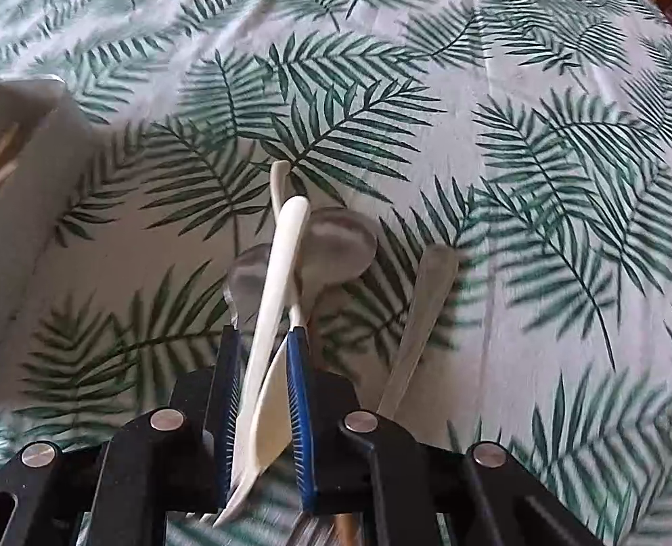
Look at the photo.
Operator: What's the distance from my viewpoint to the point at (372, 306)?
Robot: 19.8cm
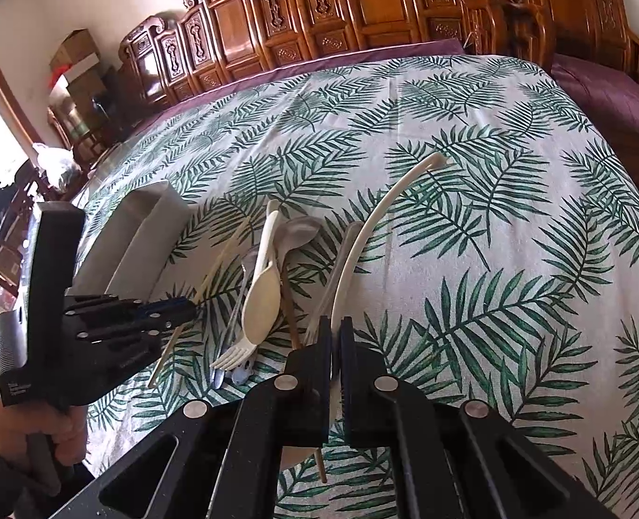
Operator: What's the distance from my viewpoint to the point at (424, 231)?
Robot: 22.8cm
